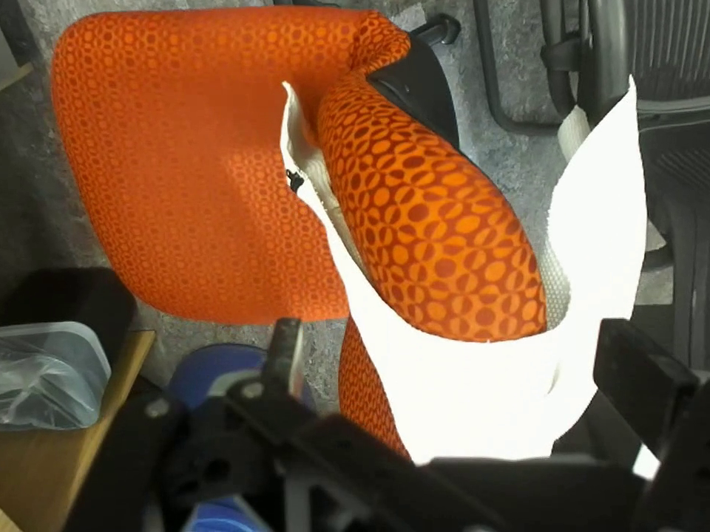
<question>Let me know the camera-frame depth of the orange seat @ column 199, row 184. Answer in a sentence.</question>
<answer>The orange seat @ column 199, row 184 appears at a camera distance of 806 mm.</answer>
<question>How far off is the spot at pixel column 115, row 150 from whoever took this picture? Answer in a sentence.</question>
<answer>In camera coordinates, the spot at pixel column 115, row 150 has a depth of 782 mm.</answer>
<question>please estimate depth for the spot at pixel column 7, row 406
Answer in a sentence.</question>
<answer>The estimated depth of the spot at pixel column 7, row 406 from the camera is 1366 mm.</answer>
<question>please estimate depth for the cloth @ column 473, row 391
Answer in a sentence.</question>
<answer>The distance from the camera to the cloth @ column 473, row 391 comes out to 368 mm.</answer>
